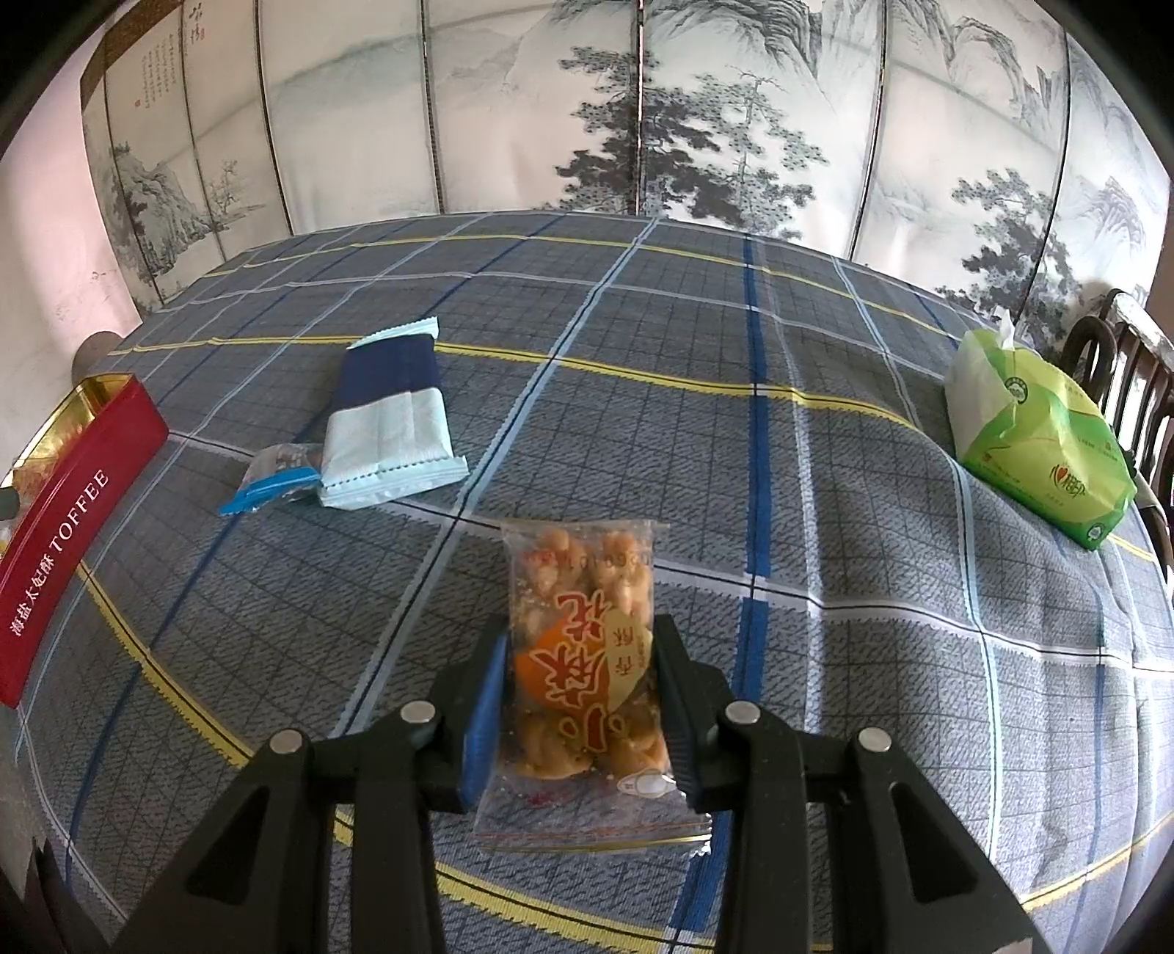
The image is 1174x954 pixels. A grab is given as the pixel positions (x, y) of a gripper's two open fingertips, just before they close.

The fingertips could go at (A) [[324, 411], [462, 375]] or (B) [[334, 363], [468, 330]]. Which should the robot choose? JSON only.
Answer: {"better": "A", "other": "slips"}

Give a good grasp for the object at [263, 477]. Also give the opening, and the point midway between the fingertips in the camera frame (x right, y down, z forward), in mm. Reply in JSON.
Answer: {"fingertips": [[318, 428], [465, 386]], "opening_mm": 75, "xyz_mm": [-88, -48, 195]}

